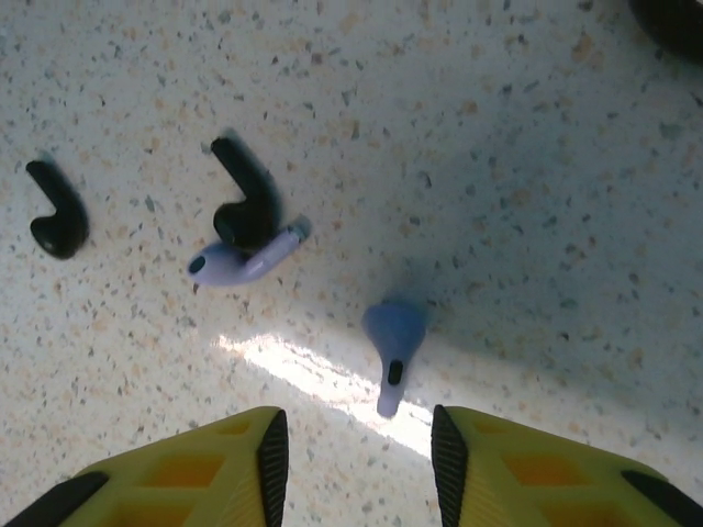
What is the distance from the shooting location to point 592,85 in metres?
0.094

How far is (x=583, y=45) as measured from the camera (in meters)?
0.093

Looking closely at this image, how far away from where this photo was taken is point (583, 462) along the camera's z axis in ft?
0.210

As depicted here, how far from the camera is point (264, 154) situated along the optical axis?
11.9 centimetres

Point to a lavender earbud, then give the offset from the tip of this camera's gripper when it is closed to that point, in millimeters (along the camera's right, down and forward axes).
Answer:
[391, 335], offset (8, -18, 15)

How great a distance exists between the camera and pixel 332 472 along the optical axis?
132 millimetres

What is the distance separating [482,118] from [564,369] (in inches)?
2.56

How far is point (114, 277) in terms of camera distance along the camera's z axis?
0.464 feet

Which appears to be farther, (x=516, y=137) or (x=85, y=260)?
(x=85, y=260)

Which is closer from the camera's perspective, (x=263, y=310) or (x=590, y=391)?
(x=590, y=391)

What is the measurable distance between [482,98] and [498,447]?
0.076 m

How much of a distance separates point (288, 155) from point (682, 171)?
9.3 cm

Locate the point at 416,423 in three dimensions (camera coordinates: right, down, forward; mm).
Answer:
(18, 44, 121)

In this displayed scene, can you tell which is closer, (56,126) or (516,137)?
(516,137)

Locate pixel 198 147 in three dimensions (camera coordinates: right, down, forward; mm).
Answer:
(-45, -35, 124)

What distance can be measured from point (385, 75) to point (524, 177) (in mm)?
42

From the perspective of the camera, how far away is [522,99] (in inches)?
3.87

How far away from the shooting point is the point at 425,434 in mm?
121
